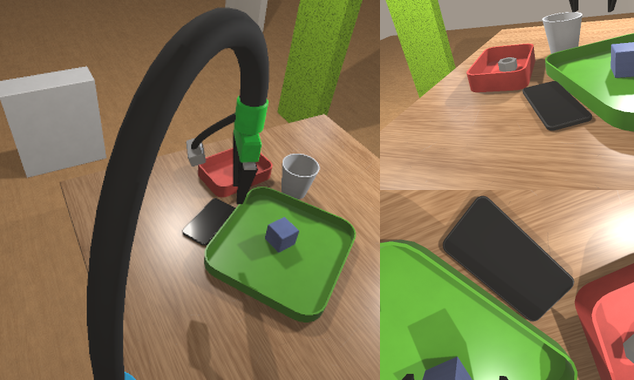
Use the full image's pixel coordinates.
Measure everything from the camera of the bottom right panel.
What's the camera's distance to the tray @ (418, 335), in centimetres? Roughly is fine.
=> Roughly 25cm from the viewpoint.
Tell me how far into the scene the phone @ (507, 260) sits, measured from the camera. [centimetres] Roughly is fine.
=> It's 23cm away.
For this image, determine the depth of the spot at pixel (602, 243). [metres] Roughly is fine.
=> The depth is 0.25m.
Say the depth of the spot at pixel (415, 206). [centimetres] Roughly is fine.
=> 21cm or so.
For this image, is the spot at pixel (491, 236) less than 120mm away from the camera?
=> no
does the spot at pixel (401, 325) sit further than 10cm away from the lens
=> yes
